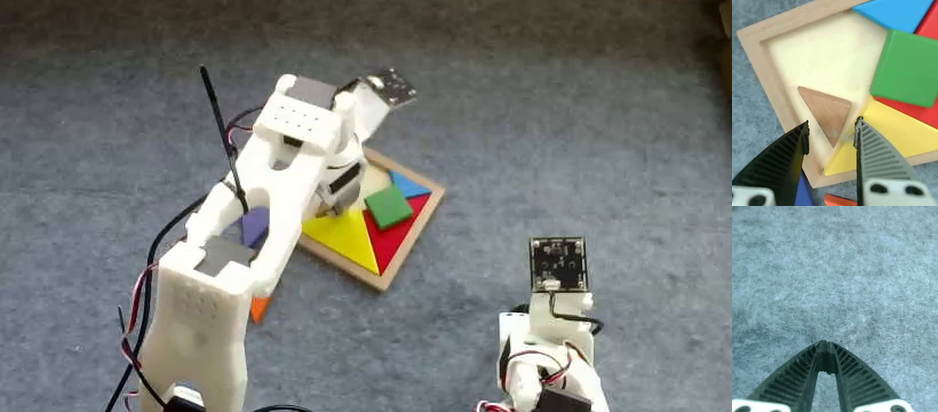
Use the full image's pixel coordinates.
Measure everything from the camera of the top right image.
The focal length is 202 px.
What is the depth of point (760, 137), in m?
0.15
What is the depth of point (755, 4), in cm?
11.5
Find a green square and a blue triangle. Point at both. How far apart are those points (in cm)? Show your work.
Green square: at (914, 67), depth ≈ 10.8 cm
Blue triangle: at (901, 9), depth ≈ 10.4 cm
Offset across the image ≈ 3.0 cm
Depth offset = 10.8 − 10.4 = 0.4 cm
Straight-line distance = √(offset across the image² + depth offset²) = √(3.0² + 0.4²) = 3.0 cm
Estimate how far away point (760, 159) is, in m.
0.09
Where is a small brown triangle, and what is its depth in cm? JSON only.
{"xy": [827, 112], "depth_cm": 13.0}
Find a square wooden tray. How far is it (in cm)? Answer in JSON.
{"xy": [753, 49], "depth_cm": 11.7}
